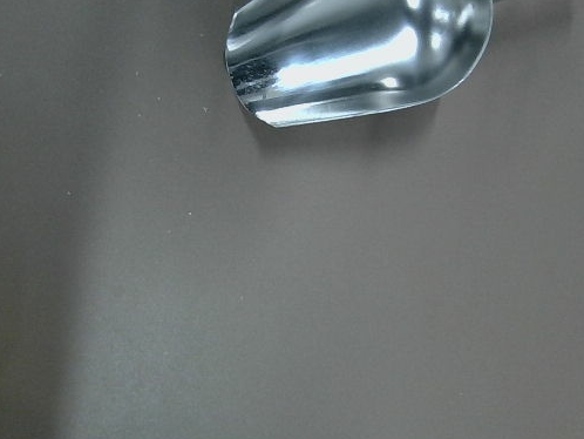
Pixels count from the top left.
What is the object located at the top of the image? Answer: The object at the top of the image is a metal scoop.
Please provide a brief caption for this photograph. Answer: Shiny metal scoop on a plain surface
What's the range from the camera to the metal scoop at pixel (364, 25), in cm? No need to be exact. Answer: 31
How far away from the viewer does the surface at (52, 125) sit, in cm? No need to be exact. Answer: 31
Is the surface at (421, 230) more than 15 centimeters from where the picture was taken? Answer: Yes.
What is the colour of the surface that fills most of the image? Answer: The surface is a brownish grey.
